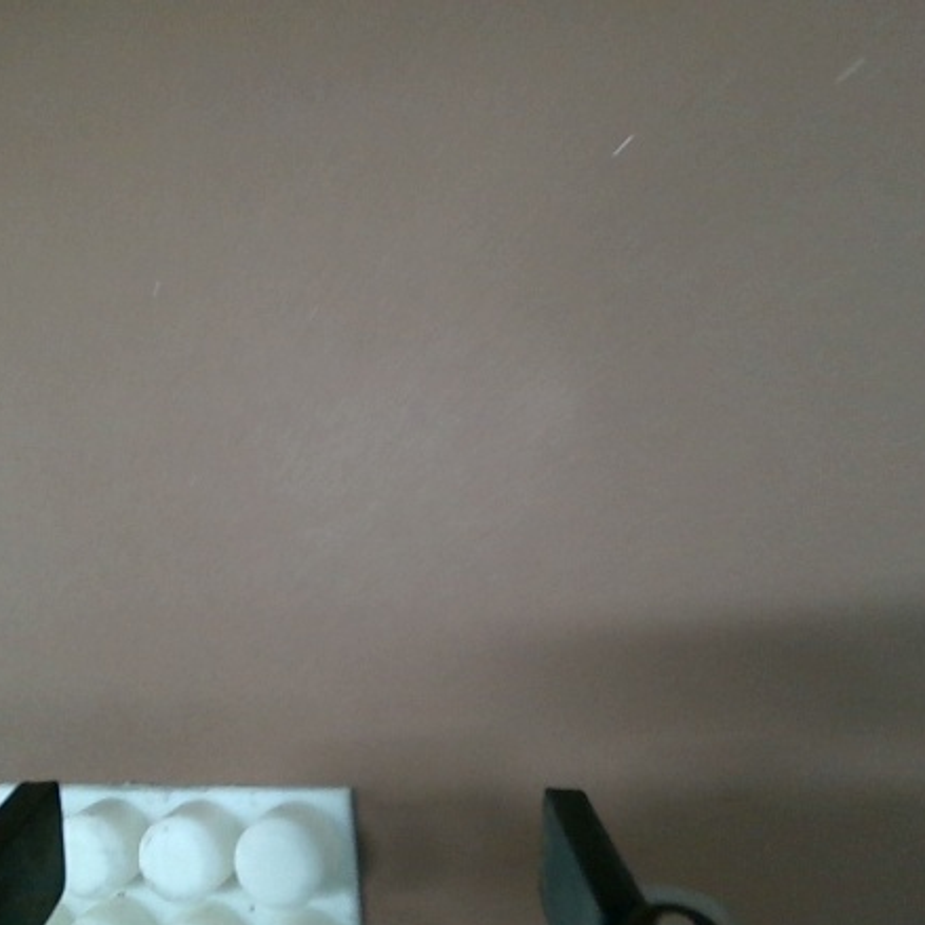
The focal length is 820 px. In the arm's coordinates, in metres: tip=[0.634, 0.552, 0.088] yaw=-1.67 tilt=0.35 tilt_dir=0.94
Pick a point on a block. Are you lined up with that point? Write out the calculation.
Block: pixel (211, 896)
Where the gripper would land: (410, 722)
Offset right in the picture ~ -0.062 m
Offset up in the picture ~ -0.054 m
Picture right, in the arm's axes = (cos(yaw), sin(yaw)) = (cos(-1.67), sin(-1.67)) = (-0.099, -0.995)
Picture up, in the arm's axes = (-sin(yaw), cos(yaw)) = (0.995, -0.099)
Move = offset right * picture right + offset up * picture up = -0.062 * (-0.099, -0.995) + (-0.054) * (0.995, -0.099) = (-0.048, 0.067) m
Target = tip + move = (0.634, 0.552) + (-0.048, 0.067) = (0.586, 0.619) m
Distance to move = sqrt((-0.048)**2 + 0.067**2) = 0.082 m
Lined up (within 0.02 m)? 0.082 >= 0.02, so no
